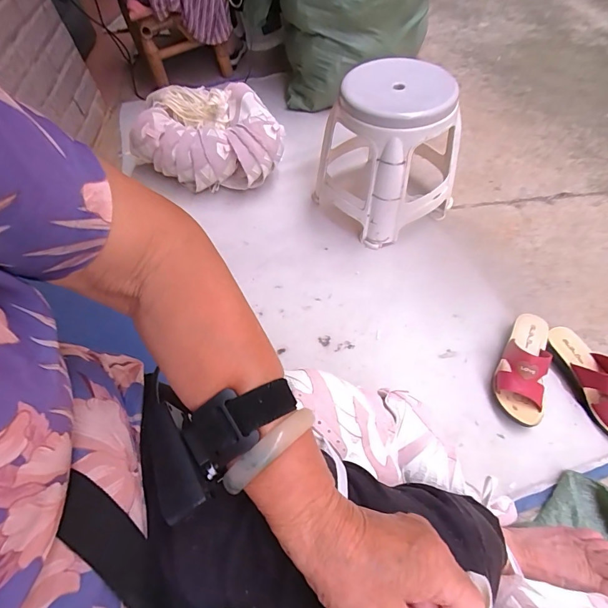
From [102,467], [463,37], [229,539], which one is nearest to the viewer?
[102,467]

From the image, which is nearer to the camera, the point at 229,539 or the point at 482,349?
the point at 229,539

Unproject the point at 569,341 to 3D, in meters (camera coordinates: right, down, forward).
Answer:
(0.519, 0.073, 0.722)

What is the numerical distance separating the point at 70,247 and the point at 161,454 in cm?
13.8

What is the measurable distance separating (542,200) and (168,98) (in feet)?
3.548

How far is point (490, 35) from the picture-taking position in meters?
1.599

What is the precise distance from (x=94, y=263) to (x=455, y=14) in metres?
2.196

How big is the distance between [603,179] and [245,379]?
4.060 feet

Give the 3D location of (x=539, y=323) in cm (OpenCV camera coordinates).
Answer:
(46.8, 3.8, 73.4)

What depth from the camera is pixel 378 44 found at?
112.5 centimetres

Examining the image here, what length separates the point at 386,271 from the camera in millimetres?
876

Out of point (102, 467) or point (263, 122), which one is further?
point (263, 122)

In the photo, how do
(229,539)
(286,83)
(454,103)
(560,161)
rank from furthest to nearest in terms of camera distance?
(286,83), (560,161), (454,103), (229,539)

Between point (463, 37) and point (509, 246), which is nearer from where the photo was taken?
point (509, 246)

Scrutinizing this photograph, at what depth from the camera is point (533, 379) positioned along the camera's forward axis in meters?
0.655

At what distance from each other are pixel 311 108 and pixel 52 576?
1.369m

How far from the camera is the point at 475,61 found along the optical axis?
57.23 inches

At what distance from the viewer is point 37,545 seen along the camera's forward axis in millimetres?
185

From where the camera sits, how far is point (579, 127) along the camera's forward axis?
119.6cm

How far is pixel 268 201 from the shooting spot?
1.063 m

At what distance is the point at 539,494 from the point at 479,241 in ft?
1.883

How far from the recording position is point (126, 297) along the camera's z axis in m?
0.234

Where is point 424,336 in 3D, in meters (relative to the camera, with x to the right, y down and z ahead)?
(0.254, 0.068, 0.780)
